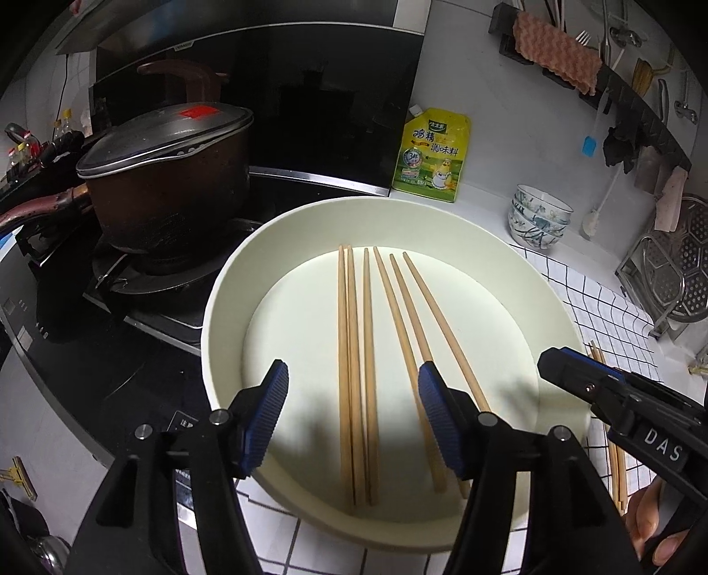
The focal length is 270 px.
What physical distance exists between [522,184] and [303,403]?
1.833 feet

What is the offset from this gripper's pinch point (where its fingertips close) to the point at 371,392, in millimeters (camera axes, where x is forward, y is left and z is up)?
(50, -13, -32)

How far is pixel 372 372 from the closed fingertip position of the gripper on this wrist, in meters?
0.07

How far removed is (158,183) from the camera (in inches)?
6.09

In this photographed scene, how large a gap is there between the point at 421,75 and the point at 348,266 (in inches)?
15.76

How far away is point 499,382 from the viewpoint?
204 millimetres

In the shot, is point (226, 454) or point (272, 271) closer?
point (226, 454)

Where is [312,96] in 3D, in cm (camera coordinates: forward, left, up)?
(35.6, 6.9, 33.1)

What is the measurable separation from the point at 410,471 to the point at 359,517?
0.05 metres

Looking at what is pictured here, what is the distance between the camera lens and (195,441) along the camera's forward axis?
6.2cm

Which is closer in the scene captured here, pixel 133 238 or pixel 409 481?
pixel 409 481

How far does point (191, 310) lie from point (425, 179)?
17.18 inches

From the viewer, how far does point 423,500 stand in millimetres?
133

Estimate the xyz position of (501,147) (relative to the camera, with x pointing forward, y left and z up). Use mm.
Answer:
(411, -287, 288)

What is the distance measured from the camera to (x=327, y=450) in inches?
5.99

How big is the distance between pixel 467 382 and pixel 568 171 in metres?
0.52

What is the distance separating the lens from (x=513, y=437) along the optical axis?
64 millimetres

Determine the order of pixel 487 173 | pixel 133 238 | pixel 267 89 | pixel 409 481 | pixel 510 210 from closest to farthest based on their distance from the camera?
pixel 409 481 < pixel 133 238 < pixel 267 89 < pixel 510 210 < pixel 487 173

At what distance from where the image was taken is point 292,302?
229 millimetres

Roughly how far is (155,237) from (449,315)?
280 mm

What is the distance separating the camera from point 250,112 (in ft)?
0.69

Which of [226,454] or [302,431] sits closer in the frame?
[226,454]

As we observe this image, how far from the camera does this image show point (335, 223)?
262 mm

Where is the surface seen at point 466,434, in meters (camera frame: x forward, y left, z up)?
(0.071, -0.035, -0.042)

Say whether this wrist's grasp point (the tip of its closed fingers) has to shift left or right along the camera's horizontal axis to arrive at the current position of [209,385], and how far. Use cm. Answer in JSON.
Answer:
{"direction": "left", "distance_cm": 6.9}

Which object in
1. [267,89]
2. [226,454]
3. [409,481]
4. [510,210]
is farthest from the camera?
[510,210]

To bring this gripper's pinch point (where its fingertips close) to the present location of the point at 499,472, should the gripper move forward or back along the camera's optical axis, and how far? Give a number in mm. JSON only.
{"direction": "back", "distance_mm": 79}
